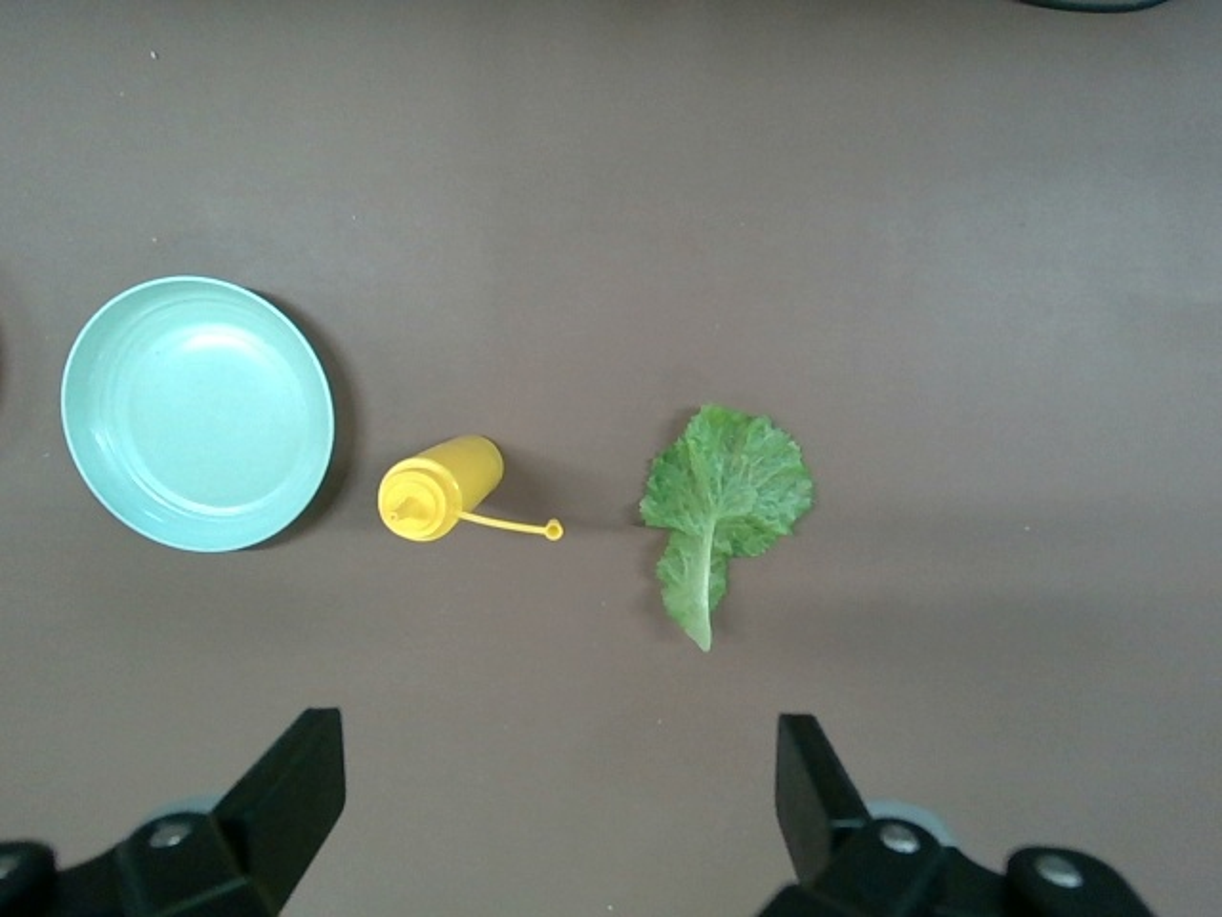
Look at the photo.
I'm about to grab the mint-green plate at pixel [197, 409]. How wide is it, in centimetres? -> 19.7 cm
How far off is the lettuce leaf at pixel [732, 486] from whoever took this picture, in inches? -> 21.0 in
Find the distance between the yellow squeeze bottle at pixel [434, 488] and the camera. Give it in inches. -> 15.9 in
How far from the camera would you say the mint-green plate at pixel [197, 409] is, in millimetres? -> 545 mm
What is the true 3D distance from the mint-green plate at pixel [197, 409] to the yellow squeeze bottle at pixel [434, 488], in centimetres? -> 25.9 cm
